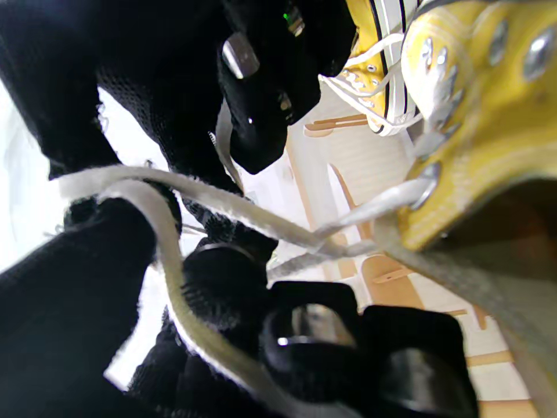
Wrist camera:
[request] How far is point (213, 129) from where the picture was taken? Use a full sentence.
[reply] Seen from the camera, point (213, 129) lies at a depth of 121 mm.
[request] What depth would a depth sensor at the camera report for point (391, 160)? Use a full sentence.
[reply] Along the camera's viewing axis, point (391, 160) is 476 mm out.
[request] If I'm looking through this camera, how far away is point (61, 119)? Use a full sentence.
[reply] In camera coordinates, point (61, 119) has a depth of 88 mm.
